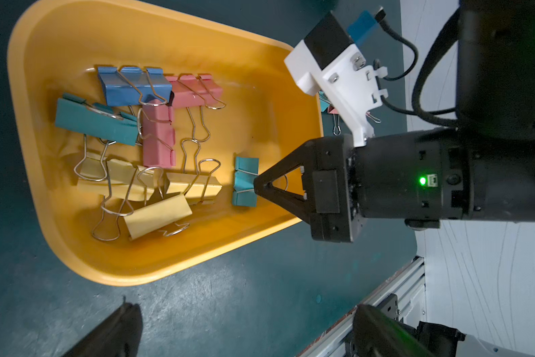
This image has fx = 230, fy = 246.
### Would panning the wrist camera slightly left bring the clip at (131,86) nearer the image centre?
yes

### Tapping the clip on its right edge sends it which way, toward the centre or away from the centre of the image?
away from the centre

